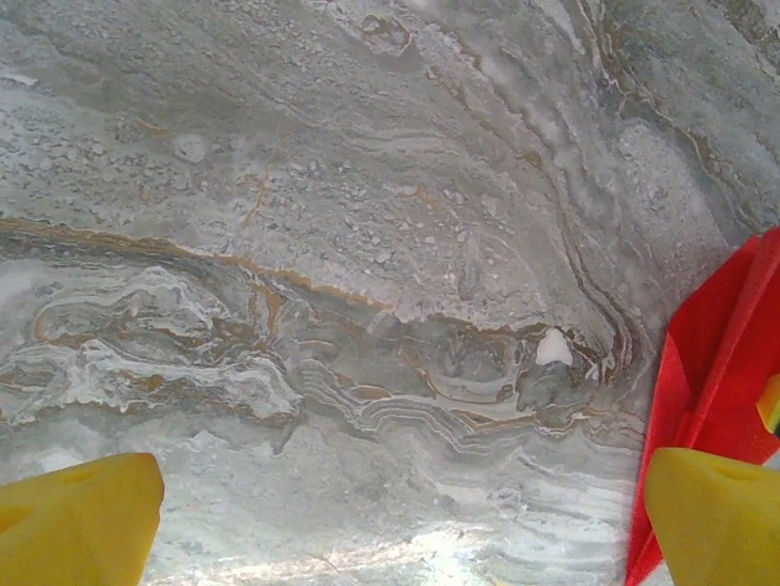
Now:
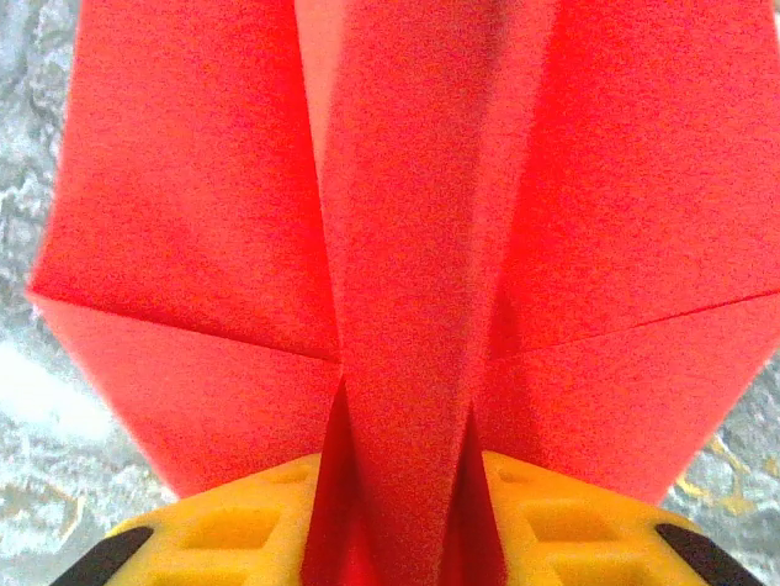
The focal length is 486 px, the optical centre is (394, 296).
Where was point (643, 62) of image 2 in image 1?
out of view
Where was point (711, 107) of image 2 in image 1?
out of view
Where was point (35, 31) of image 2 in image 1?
out of view
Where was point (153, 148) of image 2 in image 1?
out of view
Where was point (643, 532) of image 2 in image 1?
on the gripper
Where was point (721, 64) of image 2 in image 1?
out of view
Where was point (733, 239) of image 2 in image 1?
out of view
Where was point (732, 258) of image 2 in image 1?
out of view
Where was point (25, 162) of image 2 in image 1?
out of view
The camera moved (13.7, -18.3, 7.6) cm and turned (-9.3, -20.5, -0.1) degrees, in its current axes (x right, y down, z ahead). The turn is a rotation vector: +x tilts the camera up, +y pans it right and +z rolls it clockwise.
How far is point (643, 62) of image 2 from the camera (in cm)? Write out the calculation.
In image 1: out of view, so can't triangulate
Depth by eye ≈ 7.8 cm
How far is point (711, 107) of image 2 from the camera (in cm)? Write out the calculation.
In image 1: out of view, so can't triangulate
Depth by eye ≈ 7.9 cm
